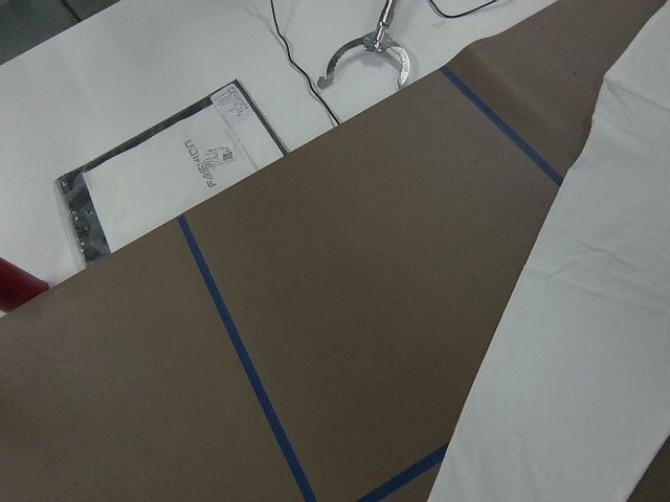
Q1. Depth estimate for the bagged garment at pixel [166, 198], please. I need it in mm.
A1. The camera is 776 millimetres from the bagged garment at pixel [166, 198].

Q2. Which is farther out, the sleeve at pixel [585, 345] or the spot at pixel [581, 134]?
A2. That would be the spot at pixel [581, 134].

Q3. What's the z-distance of the spot at pixel [186, 343] from the camera? I need it in mm.
A3. I'd say 543 millimetres.

